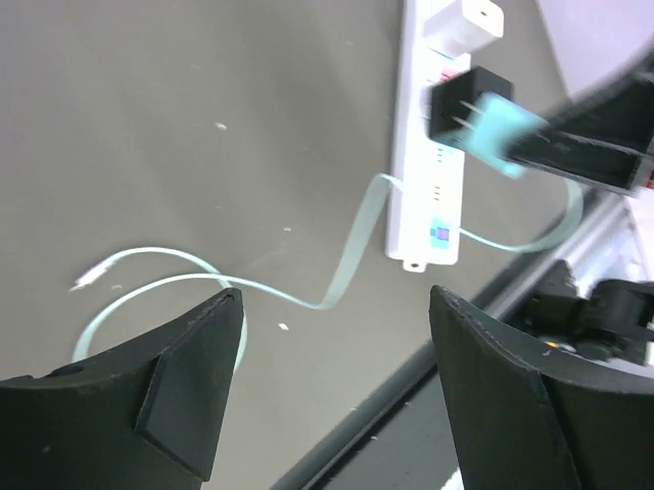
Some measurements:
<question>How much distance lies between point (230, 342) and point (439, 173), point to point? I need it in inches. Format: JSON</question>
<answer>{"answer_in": 13.7}</answer>
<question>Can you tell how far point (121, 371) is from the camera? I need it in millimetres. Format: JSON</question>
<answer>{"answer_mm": 73}</answer>
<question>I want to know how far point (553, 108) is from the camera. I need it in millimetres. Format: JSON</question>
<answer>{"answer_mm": 583}</answer>
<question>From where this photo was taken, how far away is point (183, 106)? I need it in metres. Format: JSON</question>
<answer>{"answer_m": 0.329}</answer>
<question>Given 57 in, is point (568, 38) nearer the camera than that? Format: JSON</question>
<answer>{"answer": true}</answer>
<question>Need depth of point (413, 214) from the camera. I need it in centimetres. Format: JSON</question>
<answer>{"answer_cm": 40.8}</answer>
